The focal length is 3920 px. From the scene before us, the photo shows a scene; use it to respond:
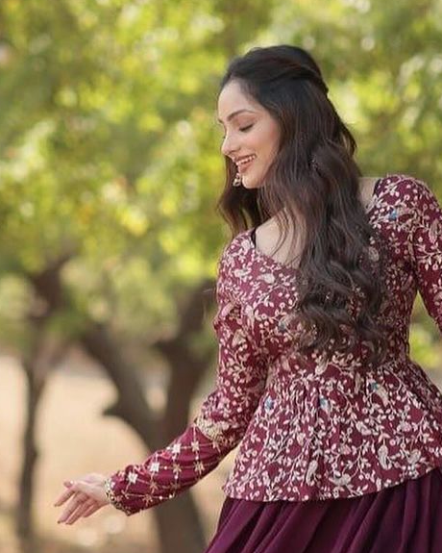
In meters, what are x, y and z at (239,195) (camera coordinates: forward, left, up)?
(8.69, -0.04, 0.18)

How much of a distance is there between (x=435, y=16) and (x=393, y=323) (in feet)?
40.0

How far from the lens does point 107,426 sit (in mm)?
55402

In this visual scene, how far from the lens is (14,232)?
28.4 m

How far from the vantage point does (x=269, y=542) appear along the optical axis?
818cm

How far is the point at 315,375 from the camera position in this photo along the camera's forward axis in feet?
27.1

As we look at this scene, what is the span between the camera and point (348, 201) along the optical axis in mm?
8295

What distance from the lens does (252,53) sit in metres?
8.44

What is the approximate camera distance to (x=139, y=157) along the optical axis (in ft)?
101

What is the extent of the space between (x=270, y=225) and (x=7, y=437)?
153ft

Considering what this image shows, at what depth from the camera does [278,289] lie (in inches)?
326

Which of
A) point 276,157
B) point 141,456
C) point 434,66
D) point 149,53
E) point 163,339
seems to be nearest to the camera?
point 276,157

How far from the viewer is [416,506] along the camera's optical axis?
8166mm

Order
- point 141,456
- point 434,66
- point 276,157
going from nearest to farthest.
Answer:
point 276,157 < point 434,66 < point 141,456

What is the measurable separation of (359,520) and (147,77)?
58.8 ft

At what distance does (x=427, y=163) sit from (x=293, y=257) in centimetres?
1229

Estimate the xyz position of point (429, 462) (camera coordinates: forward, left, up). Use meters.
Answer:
(8.20, -0.44, -0.39)

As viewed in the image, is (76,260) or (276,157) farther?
(76,260)

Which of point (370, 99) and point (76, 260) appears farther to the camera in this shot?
point (76, 260)

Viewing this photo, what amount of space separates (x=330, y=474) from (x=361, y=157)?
40.4 feet

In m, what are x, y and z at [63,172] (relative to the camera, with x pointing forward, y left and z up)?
(26.71, 1.07, 0.70)

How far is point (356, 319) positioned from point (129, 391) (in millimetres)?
28819
